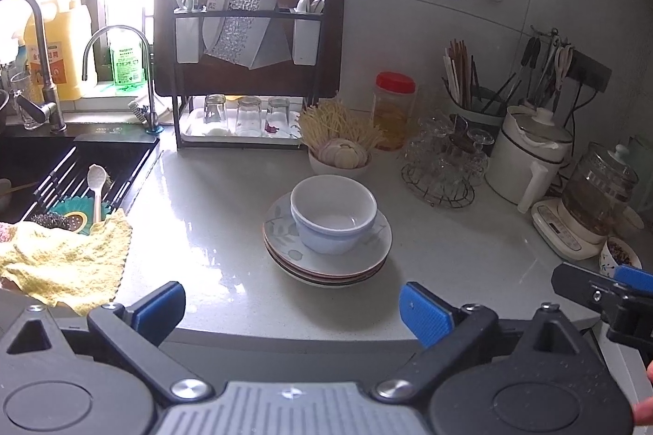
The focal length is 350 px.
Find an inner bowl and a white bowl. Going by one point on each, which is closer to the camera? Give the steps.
Inner bowl: pixel (334, 205), depth: about 53.5 cm
White bowl: pixel (3, 184), depth: about 79.7 cm
Comparison: 53.5 < 79.7
Closer: inner bowl
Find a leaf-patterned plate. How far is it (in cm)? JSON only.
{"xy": [279, 230], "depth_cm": 52.1}
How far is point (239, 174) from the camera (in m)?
0.68
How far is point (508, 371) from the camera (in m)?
0.06
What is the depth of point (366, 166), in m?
0.62
